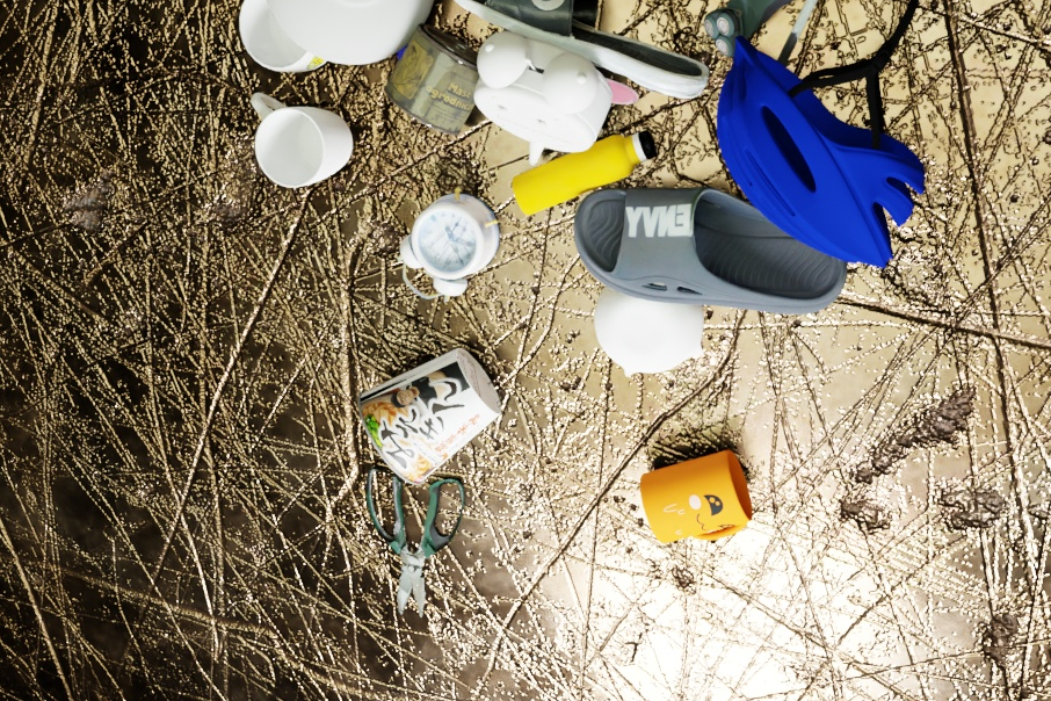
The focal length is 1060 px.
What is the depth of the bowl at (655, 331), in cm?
110.0
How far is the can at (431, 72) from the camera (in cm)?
107.4
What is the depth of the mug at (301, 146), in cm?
114.4
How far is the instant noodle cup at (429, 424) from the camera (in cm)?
118.0
